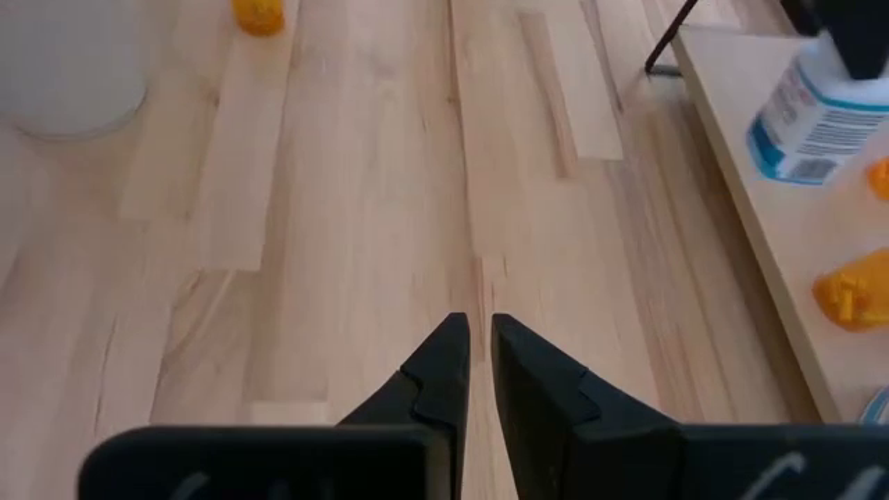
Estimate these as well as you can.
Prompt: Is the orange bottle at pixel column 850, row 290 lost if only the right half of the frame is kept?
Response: no

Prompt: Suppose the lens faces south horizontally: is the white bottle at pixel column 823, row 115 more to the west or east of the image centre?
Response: west

